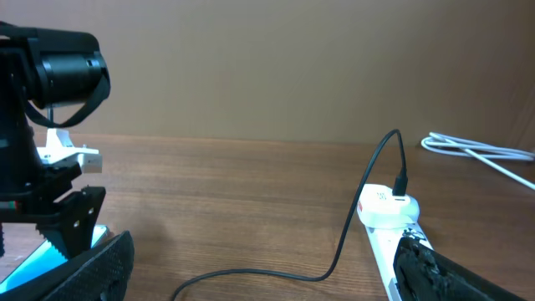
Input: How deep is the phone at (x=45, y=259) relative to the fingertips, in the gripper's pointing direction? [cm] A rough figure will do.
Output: Roughly 15 cm.
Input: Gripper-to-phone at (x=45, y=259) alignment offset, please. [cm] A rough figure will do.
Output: 25 cm to the left, 17 cm down.
